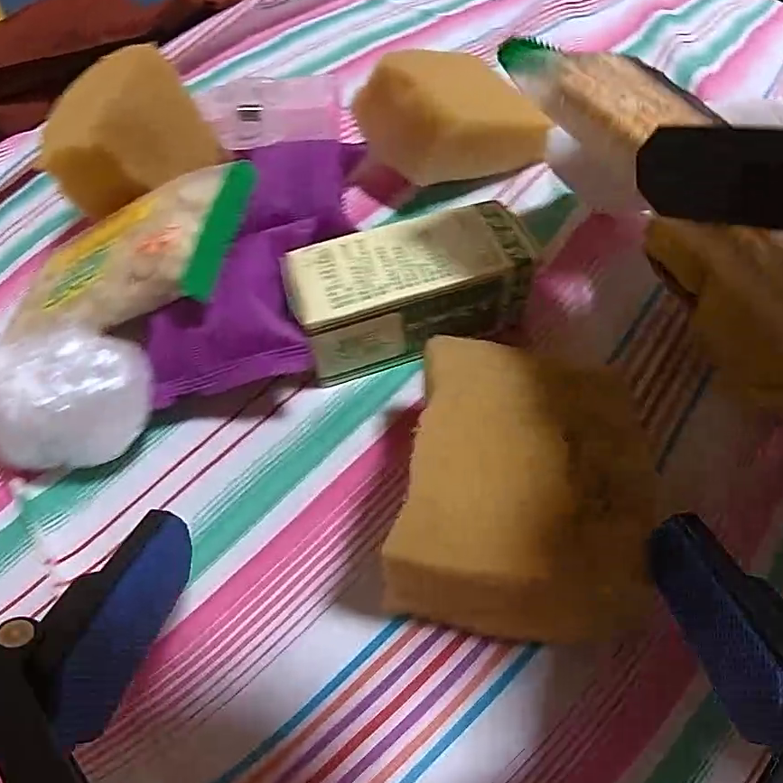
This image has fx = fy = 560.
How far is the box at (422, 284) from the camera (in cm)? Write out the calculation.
True span ~ 7.2 cm
Endpoints: (298, 321), (536, 251)
Apparent span = sqrt((536 - 298)**2 + (321 - 251)**2) = 248 px
Depth = focal length * true span / apparent span = 560 * 7.2 / 248 = 16.3 cm
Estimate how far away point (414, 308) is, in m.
0.16
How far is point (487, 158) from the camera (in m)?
0.21
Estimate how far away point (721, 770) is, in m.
0.10
